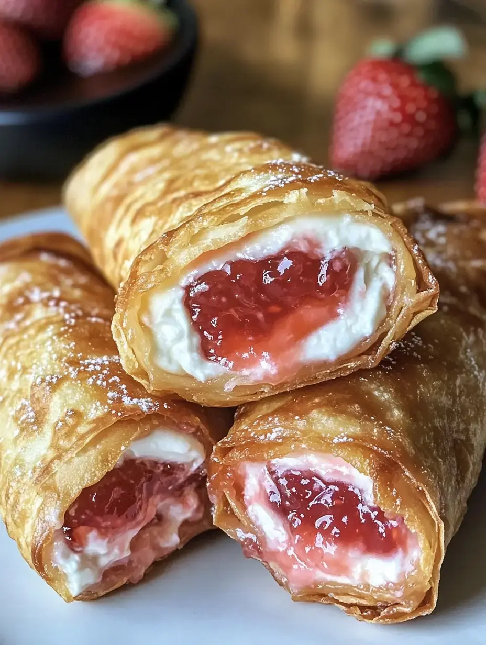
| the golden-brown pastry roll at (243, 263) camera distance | 18.1 cm |
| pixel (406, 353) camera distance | 19.1 cm |
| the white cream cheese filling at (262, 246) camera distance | 18.0 cm |
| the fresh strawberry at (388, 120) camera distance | 30.1 cm |
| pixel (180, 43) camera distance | 30.4 cm |
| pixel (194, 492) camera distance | 19.8 cm |
